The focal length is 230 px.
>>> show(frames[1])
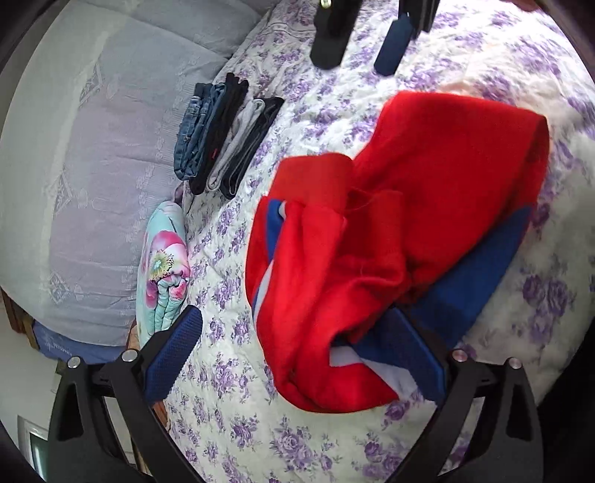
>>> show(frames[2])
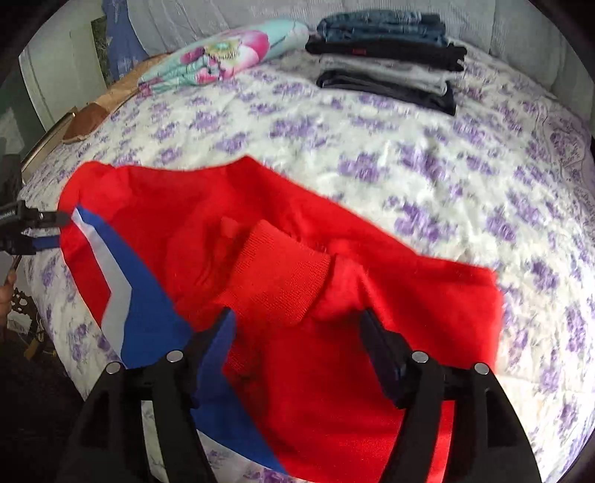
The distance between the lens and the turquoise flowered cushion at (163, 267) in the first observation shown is 505 mm.
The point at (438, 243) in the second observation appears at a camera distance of 161 mm.
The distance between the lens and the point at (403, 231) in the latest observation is 167 mm.
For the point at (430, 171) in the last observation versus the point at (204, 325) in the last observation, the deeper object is the point at (430, 171) in the last observation.
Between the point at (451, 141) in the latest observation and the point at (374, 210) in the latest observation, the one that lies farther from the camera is the point at (451, 141) in the latest observation.
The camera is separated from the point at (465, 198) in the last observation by 185 mm.
